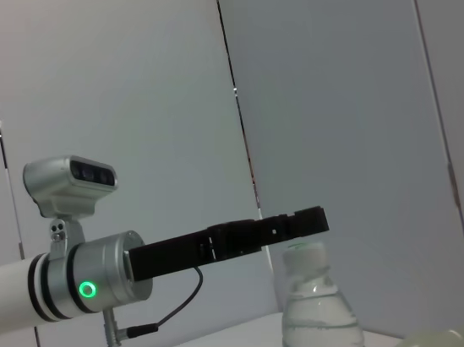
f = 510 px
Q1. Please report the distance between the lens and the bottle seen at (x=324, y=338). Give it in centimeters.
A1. Roughly 36.5 cm from the viewpoint.

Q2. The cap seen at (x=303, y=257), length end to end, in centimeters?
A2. Maybe 3.2 cm.

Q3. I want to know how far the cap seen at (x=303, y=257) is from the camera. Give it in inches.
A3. That's 14.9 in.

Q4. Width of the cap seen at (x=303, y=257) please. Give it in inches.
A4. I'd say 0.9 in.

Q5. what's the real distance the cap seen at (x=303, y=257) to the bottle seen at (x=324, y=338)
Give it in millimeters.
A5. I get 58 mm.

